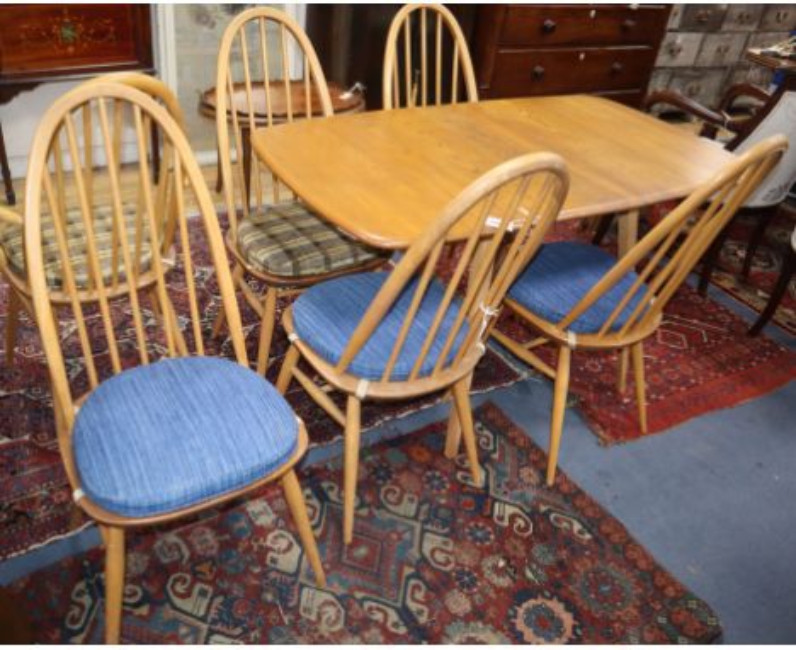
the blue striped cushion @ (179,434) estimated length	0.42 metres.
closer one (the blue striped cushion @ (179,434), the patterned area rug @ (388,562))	The blue striped cushion.
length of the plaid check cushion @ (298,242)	0.36 metres.
